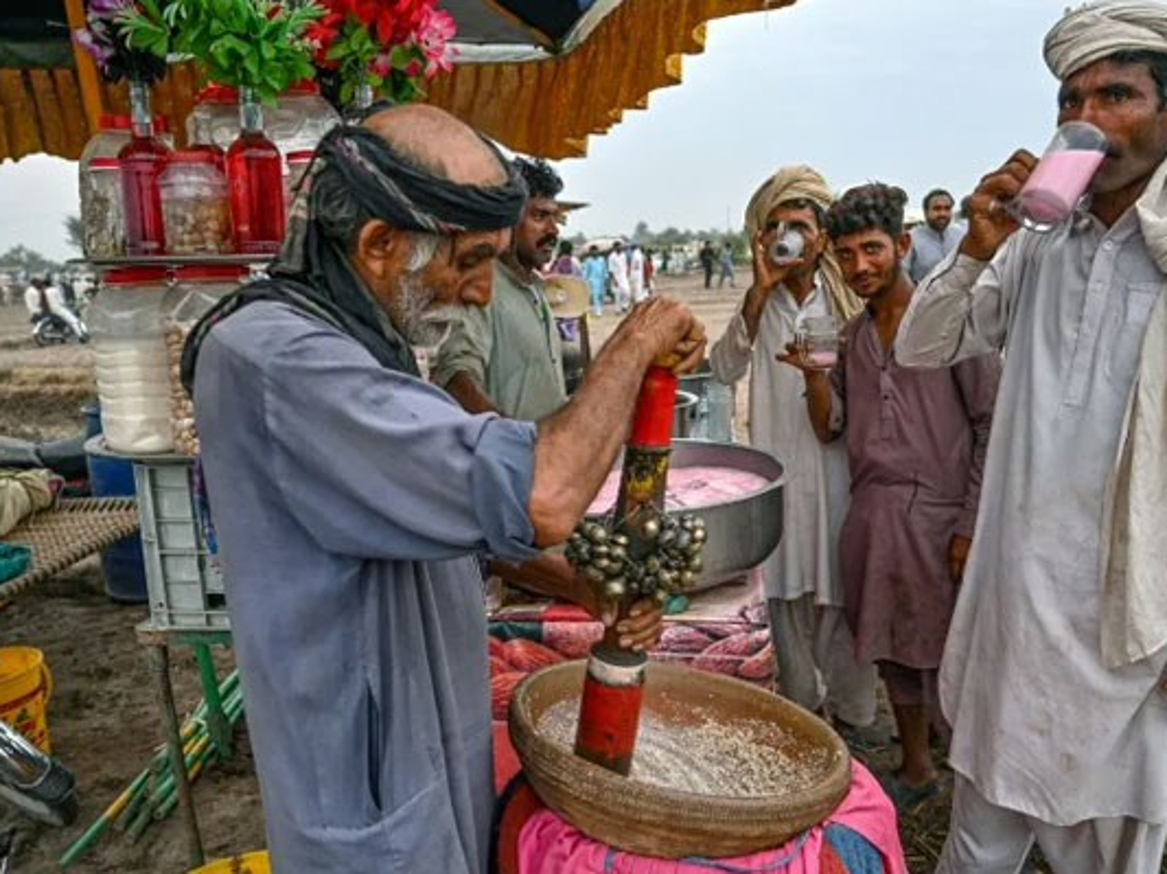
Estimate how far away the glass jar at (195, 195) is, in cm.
213.3
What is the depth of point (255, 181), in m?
2.16
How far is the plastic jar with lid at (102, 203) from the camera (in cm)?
215.4
